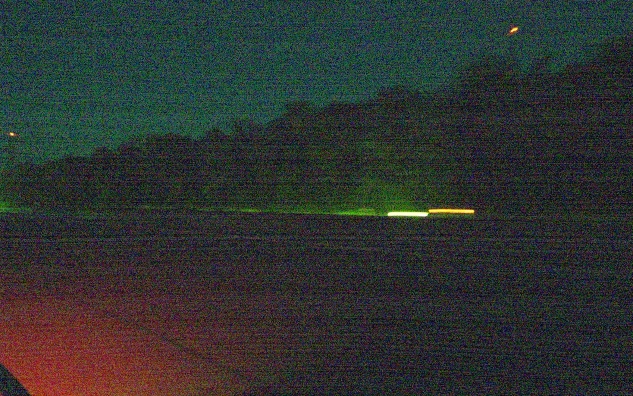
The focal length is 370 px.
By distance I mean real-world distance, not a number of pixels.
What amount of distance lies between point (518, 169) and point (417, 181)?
9.57 metres

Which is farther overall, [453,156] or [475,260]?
[453,156]

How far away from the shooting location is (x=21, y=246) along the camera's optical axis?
11.4m

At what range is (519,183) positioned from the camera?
3012 centimetres

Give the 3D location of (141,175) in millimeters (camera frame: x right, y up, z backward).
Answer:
(-32914, 4014, -68531)

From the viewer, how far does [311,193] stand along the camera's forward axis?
4204cm

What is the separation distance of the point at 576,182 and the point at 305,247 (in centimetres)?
2641

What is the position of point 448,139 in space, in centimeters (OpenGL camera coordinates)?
(1081, 465, -3102)

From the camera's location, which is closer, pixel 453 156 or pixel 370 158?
pixel 453 156

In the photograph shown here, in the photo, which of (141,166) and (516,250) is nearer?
(516,250)

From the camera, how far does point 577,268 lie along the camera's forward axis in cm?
724

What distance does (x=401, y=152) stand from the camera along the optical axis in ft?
113

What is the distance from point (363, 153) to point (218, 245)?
29101mm

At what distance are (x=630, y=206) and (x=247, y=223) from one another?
86.0 feet

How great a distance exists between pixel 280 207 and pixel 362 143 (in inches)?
545

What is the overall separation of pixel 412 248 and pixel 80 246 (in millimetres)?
10163

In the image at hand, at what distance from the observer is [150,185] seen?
63.6 meters

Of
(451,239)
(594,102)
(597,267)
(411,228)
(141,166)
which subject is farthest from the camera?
(141,166)

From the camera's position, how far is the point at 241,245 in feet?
36.9

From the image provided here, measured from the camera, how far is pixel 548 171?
32.8 meters

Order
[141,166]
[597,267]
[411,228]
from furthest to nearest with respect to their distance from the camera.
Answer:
[141,166]
[411,228]
[597,267]

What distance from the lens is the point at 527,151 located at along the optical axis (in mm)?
27542

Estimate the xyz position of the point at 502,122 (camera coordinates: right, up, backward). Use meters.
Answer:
(16.41, 6.45, -33.68)
